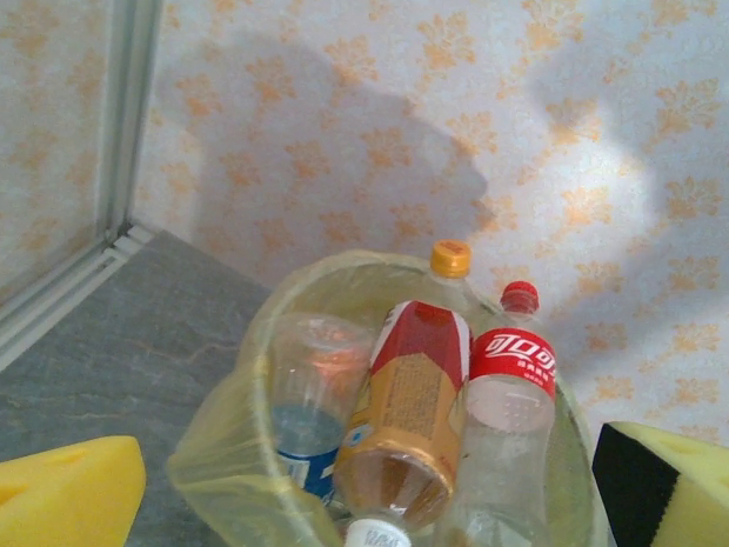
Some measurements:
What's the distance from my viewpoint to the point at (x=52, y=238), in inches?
Around 22.4 in.
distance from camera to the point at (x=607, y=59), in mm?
404 mm, roughly.
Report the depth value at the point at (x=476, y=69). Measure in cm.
Roughly 43.8 cm.
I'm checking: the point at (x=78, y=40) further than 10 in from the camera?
yes
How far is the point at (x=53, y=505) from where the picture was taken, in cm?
Looks like 6.9 cm.
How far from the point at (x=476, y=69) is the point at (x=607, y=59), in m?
Approximately 0.112 m.
